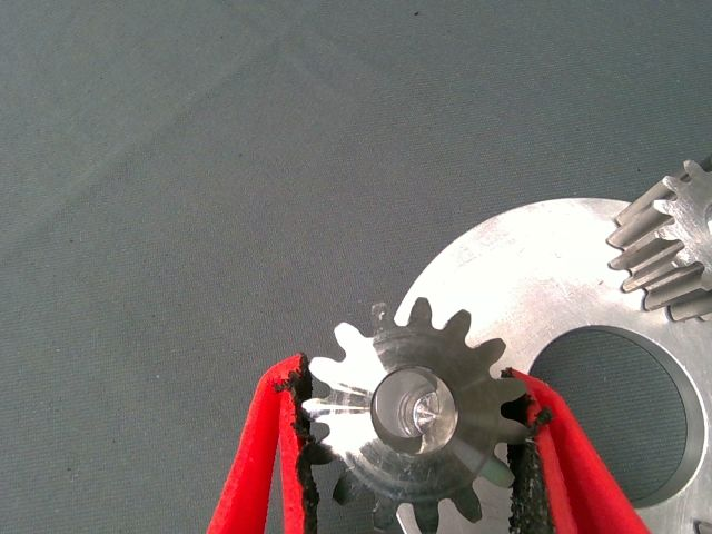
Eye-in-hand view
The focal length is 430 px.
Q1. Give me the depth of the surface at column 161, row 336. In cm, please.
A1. 14.0

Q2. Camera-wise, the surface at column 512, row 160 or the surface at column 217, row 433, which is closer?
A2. surface at column 217, row 433

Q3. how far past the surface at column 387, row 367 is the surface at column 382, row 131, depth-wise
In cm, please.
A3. 7.9

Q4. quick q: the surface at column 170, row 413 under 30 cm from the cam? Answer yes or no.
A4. Yes

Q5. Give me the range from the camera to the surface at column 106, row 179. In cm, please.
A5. 15.7

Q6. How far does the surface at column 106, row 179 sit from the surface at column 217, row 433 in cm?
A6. 10.0

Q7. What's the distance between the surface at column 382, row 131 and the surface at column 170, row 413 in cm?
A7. 11.8

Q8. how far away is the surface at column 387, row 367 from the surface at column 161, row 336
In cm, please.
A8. 9.3

